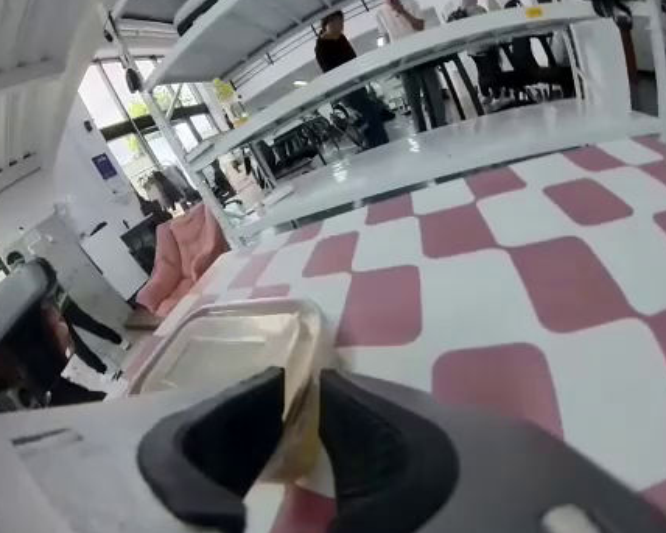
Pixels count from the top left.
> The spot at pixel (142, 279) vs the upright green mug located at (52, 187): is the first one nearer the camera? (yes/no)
I don't see the upright green mug anywhere in the frame.
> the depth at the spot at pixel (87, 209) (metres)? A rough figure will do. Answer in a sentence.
From the viewpoint of this photo, the spot at pixel (87, 209) is 2.5 m away.
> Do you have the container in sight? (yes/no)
yes
